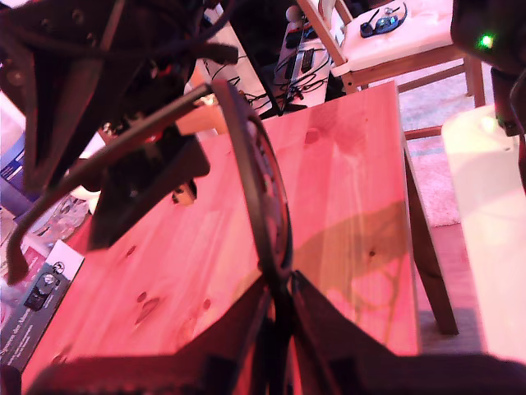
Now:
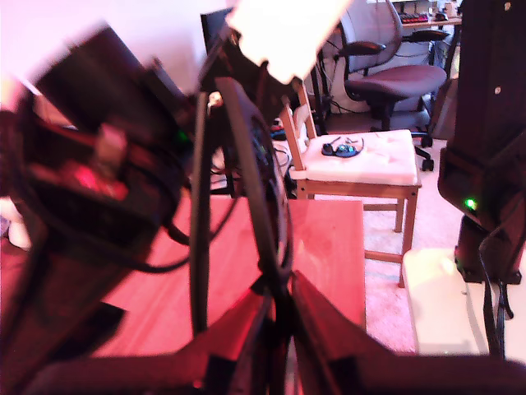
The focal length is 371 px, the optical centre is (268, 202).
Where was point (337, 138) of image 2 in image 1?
[375, 13]
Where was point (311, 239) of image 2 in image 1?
[345, 138]
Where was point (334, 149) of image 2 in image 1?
[374, 26]
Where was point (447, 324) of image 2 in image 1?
[489, 187]
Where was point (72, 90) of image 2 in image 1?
moved
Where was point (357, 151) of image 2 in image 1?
[400, 19]
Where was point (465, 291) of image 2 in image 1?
[508, 147]
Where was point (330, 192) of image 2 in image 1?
[382, 76]
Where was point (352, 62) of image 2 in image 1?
out of view
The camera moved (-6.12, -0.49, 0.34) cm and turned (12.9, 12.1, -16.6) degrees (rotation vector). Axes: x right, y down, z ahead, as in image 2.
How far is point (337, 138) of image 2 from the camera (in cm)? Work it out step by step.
In image 1: (375, 13)
Lens distortion: small
With the camera's turn undone = (375, 13) rotated by (-12.9, -12.1, 16.6) degrees = (322, 136)
Shift in x = 322 - 337 = -15 px
Pixels from centre = 322 - 268 = 54 px
Depth = (focal length * move right - pixels from centre * move ahead) / shift = (371 * (-6.12) - 54 * 0.34) / (-15) = (-2270.52 - 18.36) / (-15) = -2288.88 / (-15) = 152.6 cm
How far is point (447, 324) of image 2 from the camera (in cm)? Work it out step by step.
In image 1: (489, 187)
Lens distortion: small
With the camera's turn undone = (489, 187) rotated by (-12.9, -12.1, 16.6) degrees = (383, 318)
Shift in x = 383 - 447 = -64 px
Pixels from centre = 383 - 268 = 115 px
Depth = (focal length * move right - pixels from centre * move ahead) / shift = (371 * (-6.12) - 115 * 0.34) / (-64) = (-2270.52 - 39.1) / (-64) = -2309.62 / (-64) = 36.1 cm
